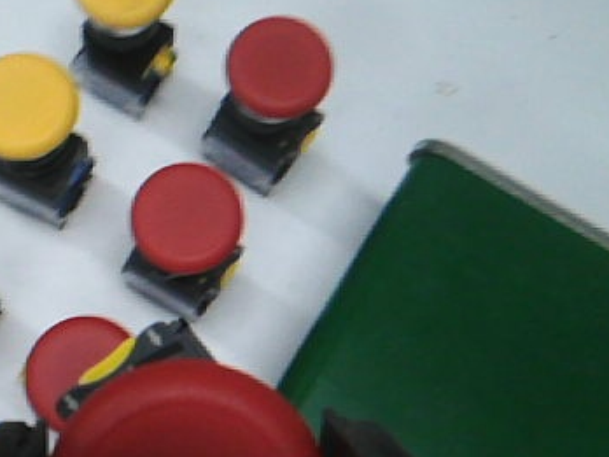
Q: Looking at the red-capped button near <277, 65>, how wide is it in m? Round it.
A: 0.04
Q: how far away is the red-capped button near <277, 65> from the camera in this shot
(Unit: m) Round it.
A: 0.30
